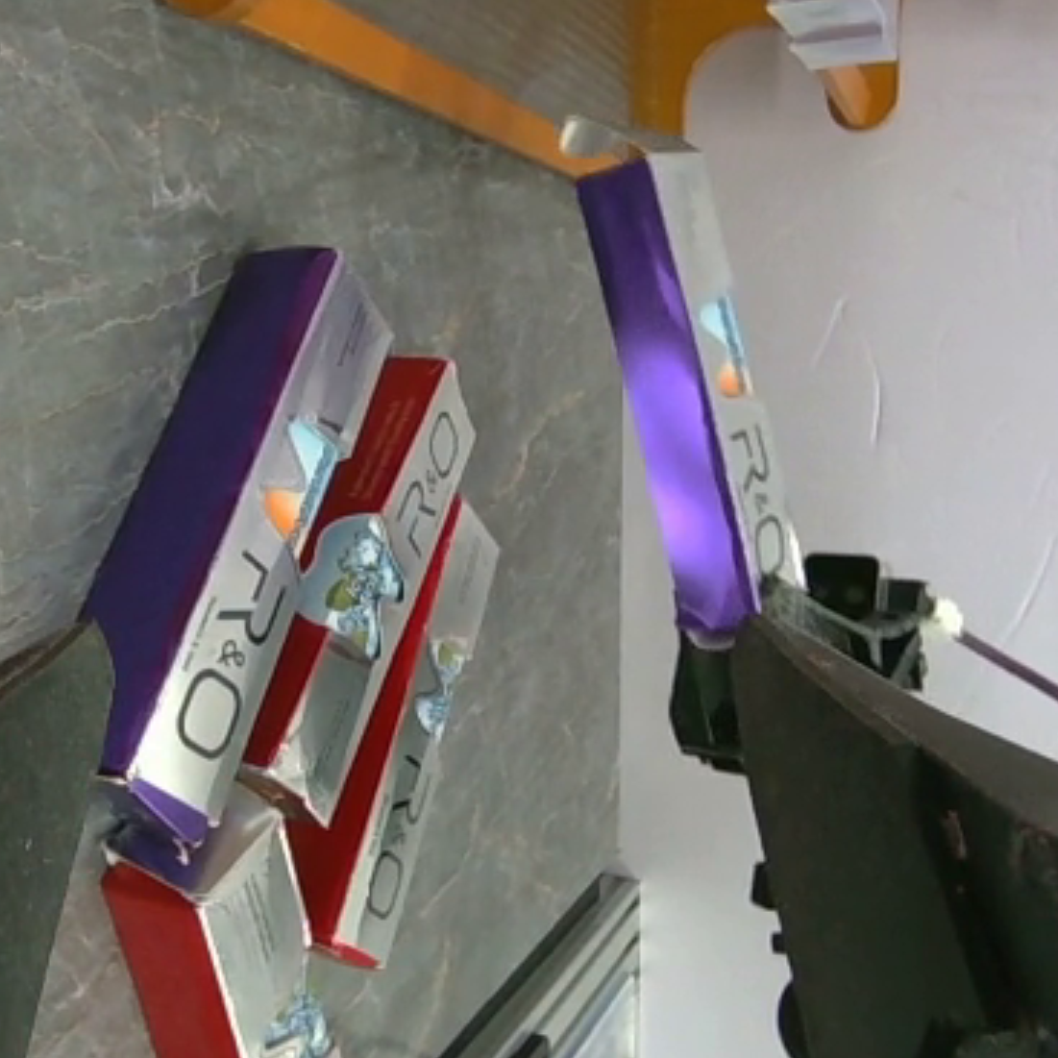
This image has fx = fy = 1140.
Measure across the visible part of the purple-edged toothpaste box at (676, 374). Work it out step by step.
Actual span ≈ 5.0 cm
Endpoints: (627, 387), (745, 358)
Apparent span = √((745 − 627)² + (387 − 358)²) = 122 px
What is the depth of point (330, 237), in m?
0.451
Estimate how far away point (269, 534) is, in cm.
35.4
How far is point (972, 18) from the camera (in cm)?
69.7
